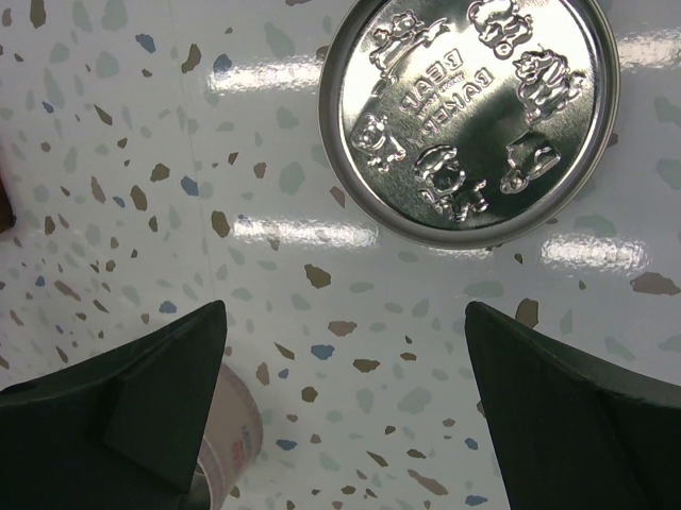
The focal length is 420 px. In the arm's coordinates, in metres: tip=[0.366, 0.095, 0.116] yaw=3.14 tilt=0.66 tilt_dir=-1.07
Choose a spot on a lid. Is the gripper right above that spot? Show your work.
Lid: pixel (466, 112)
Where the gripper would land: (407, 244)
Gap right in the picture: about 0.027 m
Gap up in the picture: about 0.071 m
Picture right, in the arm's axes = (cos(yaw), sin(yaw)) = (cos(3.14), sin(3.14)) = (-1.000, 0.002)
Picture up, in the arm's axes = (-sin(yaw), cos(yaw)) = (-0.002, -1.000)
Move = gap right * picture right + gap up * picture up = 0.027 * (-1.000, 0.002) + 0.071 * (-0.002, -1.000) = (-0.027, -0.071) m
Target = tip + move = (0.366, 0.095) + (-0.027, -0.071) = (0.339, 0.024) m
Length of the move = sqrt((-0.027)^2 + (-0.071)^2) = 0.076 m
Lined up (within 0.02 m)? 0.076 >= 0.02, so no
